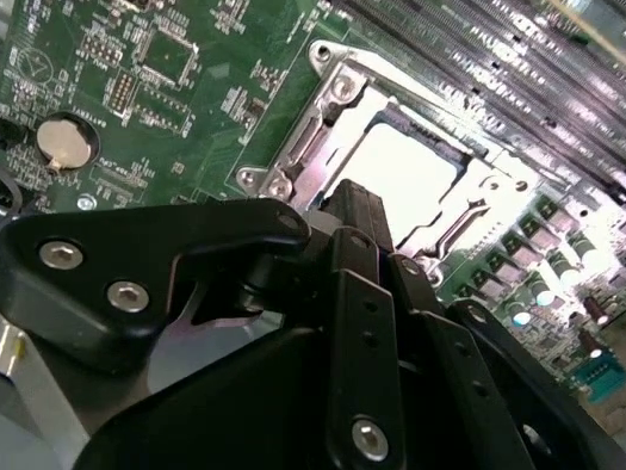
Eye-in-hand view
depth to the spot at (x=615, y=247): 8.0 inches
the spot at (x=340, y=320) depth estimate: 3.4 inches
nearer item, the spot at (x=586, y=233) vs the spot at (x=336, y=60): the spot at (x=336, y=60)
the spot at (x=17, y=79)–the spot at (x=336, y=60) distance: 4.6 inches
